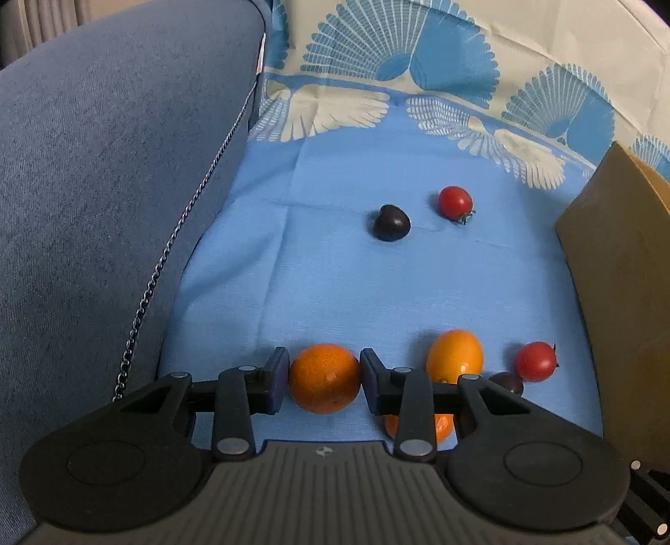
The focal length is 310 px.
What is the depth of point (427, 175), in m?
0.29
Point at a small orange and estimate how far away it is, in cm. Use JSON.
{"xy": [325, 380], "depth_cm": 13.3}
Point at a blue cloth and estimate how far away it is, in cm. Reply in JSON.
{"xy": [318, 273], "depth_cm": 21.9}
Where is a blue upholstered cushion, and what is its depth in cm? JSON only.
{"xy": [105, 189], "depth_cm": 10.5}
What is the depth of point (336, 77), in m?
0.36
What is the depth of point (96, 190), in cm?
10.0
